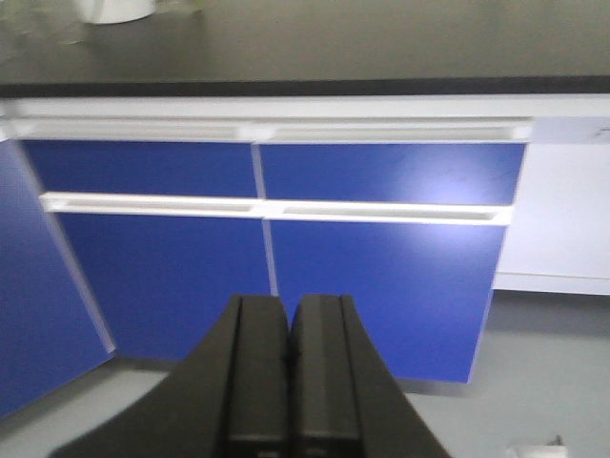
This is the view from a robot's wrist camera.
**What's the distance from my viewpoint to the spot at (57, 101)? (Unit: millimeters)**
710 mm.

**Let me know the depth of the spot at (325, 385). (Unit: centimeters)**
8 cm.

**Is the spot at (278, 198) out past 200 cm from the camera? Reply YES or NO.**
NO.

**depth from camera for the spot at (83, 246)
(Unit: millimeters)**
902 mm.

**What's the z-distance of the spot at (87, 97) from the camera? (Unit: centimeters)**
69 cm.

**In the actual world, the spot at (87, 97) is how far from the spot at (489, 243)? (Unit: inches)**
26 in.

